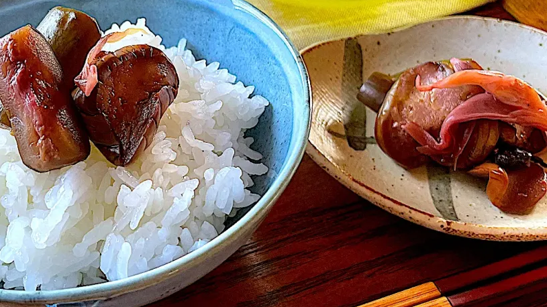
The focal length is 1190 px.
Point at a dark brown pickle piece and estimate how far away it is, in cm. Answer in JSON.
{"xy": [37, 100], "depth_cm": 36.5}
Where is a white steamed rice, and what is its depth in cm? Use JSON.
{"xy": [94, 189], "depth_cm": 37.8}
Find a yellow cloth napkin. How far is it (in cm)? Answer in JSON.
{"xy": [372, 13], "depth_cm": 53.0}
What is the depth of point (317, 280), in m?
0.397
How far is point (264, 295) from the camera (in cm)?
39.2
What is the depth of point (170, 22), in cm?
44.6
